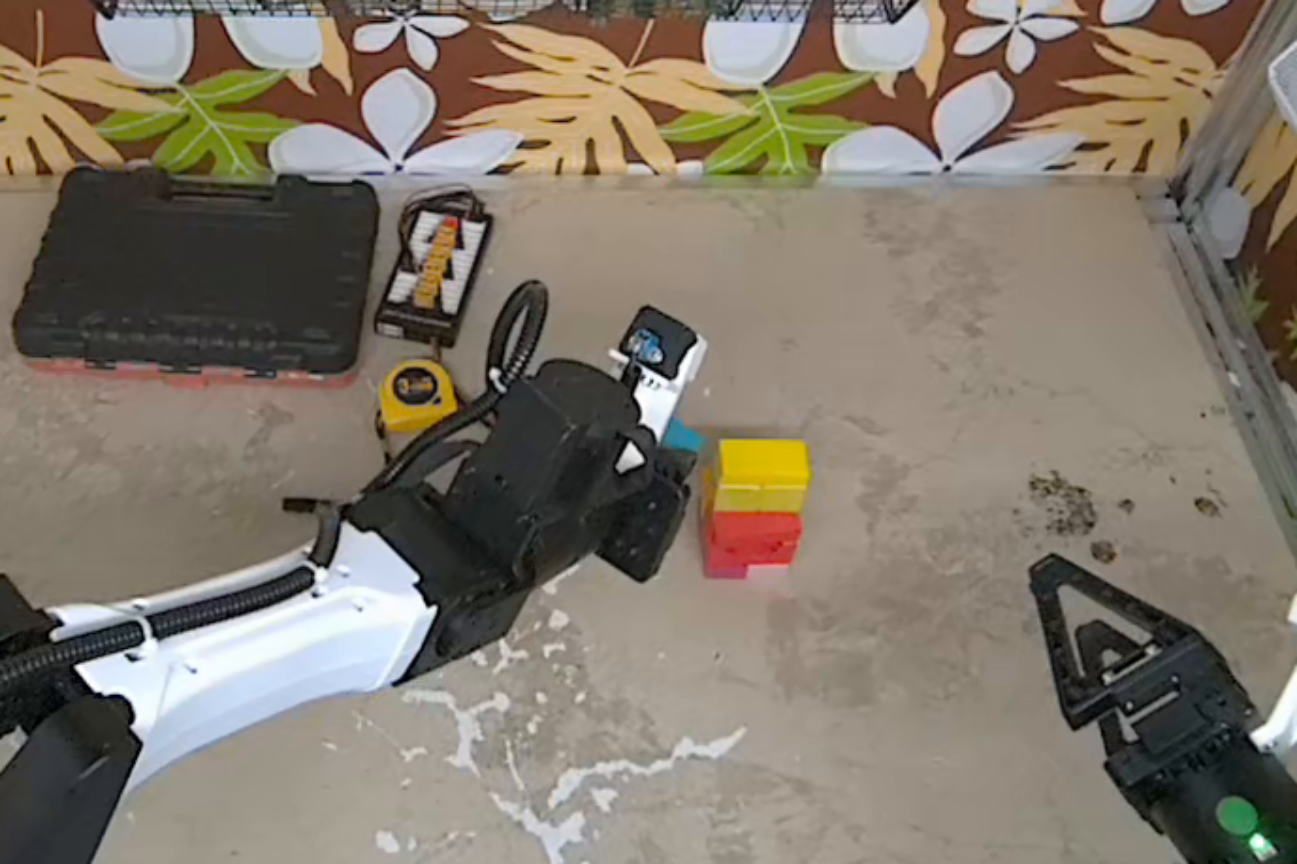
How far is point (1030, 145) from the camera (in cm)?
124.3
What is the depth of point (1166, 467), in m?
1.04
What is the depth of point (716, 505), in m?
0.94
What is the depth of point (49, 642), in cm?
49.4
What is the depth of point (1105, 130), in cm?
123.0
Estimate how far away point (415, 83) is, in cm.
118.8
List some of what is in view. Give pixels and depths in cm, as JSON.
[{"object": "black tool case", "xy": [157, 275], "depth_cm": 110.5}]
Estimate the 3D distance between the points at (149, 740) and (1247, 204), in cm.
110.1
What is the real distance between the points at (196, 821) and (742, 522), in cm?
41.1
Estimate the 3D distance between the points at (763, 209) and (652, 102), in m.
0.14
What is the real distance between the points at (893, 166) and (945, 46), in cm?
14.4
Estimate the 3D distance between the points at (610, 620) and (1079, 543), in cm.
35.2
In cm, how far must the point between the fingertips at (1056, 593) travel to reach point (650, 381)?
22.6
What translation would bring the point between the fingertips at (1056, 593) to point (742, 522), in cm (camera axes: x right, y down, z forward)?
-9.7, 0.5, 28.1
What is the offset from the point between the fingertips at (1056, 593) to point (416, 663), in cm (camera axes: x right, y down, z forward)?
-31.0, 2.3, -4.6
